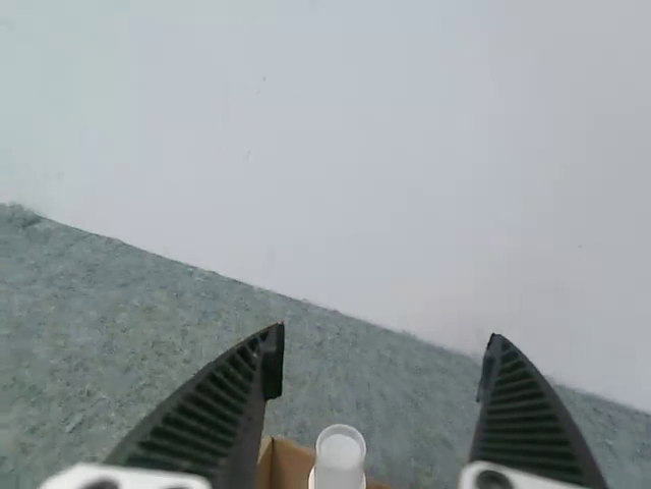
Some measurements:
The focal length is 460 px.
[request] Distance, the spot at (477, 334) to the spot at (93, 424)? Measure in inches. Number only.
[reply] 13.0
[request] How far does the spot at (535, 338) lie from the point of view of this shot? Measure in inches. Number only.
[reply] 16.5
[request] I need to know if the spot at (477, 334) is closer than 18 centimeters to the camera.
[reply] no
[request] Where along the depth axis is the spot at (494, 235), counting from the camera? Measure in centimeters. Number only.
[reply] 37.9
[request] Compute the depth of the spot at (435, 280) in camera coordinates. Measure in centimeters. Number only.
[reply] 41.9
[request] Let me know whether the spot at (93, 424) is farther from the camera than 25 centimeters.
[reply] yes
